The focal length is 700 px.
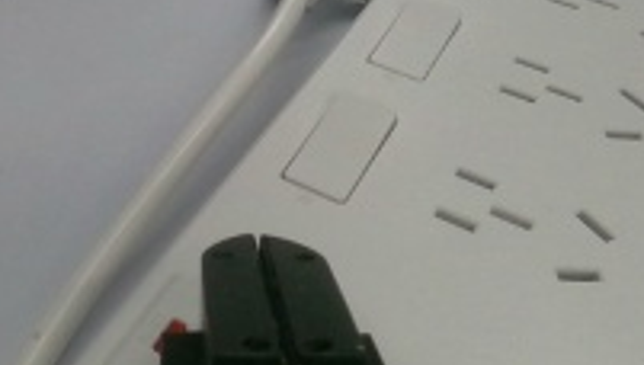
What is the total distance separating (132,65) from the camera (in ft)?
0.642

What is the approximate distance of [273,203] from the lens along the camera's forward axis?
134 millimetres

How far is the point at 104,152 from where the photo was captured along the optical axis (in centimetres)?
17.1

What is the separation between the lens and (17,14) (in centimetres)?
20.5

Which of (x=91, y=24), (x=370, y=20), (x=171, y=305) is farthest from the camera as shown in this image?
(x=91, y=24)

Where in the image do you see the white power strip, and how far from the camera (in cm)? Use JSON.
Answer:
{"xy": [533, 177], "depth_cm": 15.1}

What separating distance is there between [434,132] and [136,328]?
8.0 cm

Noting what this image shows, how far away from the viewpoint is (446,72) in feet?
0.562

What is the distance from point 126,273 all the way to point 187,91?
0.064 m

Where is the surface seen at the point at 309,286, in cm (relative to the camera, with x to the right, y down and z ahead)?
(-0.2, 1.3, 9.0)

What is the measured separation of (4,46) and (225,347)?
154 mm

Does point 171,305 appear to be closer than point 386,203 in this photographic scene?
Yes

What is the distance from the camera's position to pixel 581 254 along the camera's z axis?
139 millimetres

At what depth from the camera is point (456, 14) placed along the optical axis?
0.188 metres

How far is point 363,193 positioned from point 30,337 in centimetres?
7.3

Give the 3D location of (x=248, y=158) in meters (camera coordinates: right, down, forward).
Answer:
(-0.015, -0.005, 0.141)

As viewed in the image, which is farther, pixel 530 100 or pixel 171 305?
pixel 530 100

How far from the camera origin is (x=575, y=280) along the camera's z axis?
0.441 feet
